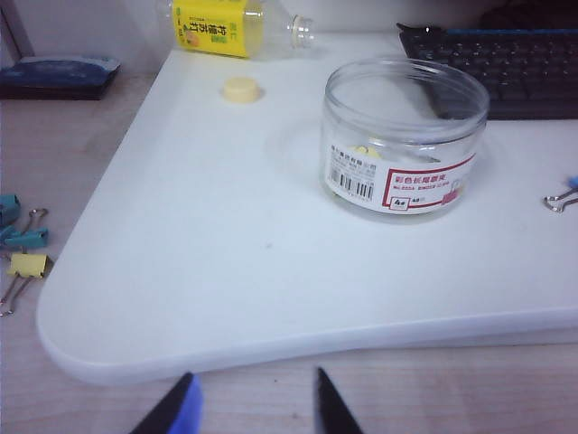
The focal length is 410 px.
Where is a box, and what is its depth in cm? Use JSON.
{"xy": [404, 136], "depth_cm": 21.5}
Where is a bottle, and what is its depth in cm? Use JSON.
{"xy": [233, 23], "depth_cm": 42.3}
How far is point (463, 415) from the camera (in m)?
0.206
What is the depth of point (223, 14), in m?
0.421
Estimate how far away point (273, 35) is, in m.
0.433
